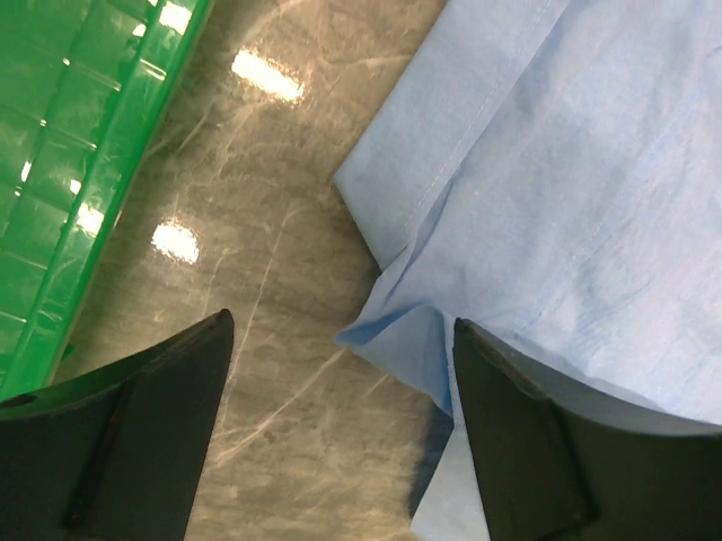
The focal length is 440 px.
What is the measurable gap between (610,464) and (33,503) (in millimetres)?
80

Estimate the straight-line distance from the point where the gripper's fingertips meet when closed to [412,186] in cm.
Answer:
7.2

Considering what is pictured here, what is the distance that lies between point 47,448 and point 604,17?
0.247m

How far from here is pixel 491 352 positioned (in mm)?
111

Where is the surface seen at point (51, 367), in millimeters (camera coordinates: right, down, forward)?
(-103, 32, 146)

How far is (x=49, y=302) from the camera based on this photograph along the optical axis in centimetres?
13.7

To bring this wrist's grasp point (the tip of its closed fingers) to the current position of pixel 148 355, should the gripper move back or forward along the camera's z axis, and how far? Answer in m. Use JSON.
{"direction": "back", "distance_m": 0.046}

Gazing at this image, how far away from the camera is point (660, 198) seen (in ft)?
0.789

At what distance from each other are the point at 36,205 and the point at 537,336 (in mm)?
253

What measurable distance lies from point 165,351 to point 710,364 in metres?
0.336

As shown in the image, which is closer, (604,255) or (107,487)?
(107,487)

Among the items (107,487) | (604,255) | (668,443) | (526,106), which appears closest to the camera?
(668,443)

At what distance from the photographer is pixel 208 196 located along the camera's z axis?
19.6cm

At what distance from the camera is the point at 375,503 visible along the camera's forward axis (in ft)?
0.889

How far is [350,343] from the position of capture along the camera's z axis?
21.2cm

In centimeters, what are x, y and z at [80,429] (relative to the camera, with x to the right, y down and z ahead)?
(-4.5, 2.5, 7.0)

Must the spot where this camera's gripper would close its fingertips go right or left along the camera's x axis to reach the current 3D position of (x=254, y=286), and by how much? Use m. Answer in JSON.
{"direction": "left", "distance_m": 0.045}

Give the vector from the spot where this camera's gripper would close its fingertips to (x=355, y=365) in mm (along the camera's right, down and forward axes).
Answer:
(4, 32, 89)

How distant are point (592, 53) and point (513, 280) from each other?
11.2cm

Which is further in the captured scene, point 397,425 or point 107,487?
point 397,425

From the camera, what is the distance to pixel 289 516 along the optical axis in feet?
0.856

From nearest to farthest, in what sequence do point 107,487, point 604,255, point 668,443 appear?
point 668,443 < point 107,487 < point 604,255

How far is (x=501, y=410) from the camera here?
0.100 m

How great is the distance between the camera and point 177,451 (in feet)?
0.351

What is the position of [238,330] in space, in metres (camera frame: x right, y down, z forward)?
(-0.060, 0.028, 0.218)

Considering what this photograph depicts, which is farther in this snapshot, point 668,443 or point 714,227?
point 714,227

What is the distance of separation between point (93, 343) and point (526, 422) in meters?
0.198
